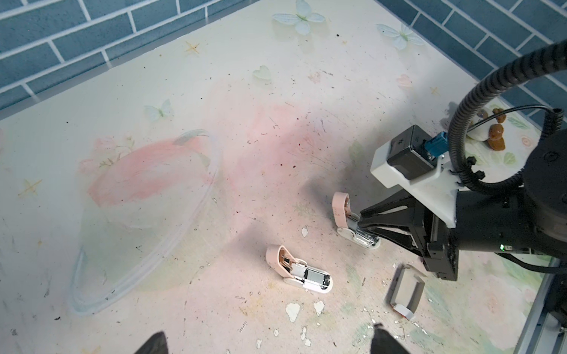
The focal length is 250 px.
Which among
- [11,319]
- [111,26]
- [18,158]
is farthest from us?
[111,26]

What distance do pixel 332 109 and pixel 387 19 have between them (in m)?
0.33

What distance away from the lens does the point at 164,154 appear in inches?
14.60

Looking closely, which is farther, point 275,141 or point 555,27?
point 555,27

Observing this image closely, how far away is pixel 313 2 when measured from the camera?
61.2cm

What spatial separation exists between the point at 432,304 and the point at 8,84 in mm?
680

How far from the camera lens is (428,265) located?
256mm

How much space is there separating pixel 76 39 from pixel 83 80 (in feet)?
0.18

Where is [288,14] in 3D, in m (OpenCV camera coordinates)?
(0.008, -0.326, 0.575)

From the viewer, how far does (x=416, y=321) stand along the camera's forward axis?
1.121ft

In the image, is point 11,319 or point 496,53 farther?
point 496,53

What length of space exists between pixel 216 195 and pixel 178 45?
0.29m

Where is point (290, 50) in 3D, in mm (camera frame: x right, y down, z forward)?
(11, -235, 526)

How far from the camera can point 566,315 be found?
380 mm

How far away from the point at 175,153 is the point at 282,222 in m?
0.19

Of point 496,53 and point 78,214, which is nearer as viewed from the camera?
point 78,214

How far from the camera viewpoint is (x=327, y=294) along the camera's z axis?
33.2cm

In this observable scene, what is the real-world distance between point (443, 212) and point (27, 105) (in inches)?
21.97

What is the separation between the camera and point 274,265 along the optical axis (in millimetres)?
309

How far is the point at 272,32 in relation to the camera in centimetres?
53.8

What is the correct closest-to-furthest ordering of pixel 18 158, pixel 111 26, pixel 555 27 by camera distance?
1. pixel 18 158
2. pixel 111 26
3. pixel 555 27

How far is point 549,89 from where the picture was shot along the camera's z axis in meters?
0.59

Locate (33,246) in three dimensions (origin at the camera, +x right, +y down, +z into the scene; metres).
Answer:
(-0.304, 0.078, 0.283)
